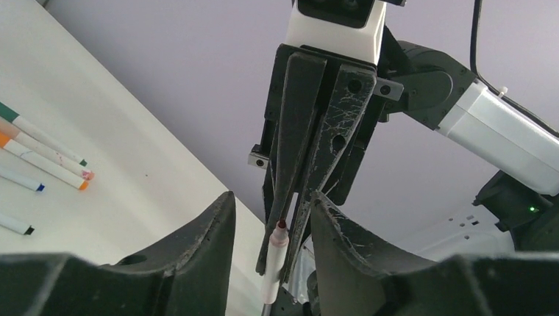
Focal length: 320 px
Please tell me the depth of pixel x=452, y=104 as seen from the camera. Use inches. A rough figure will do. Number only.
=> 11
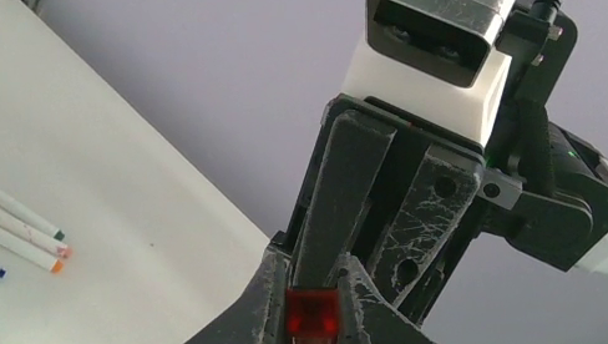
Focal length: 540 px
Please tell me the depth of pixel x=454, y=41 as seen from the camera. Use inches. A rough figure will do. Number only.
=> 7
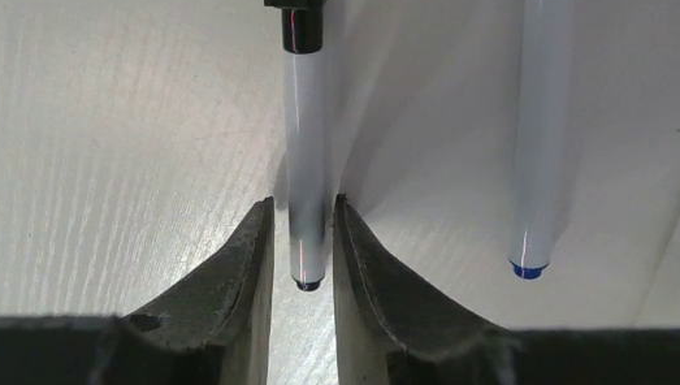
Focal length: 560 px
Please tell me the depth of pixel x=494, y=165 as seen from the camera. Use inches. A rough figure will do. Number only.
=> 5
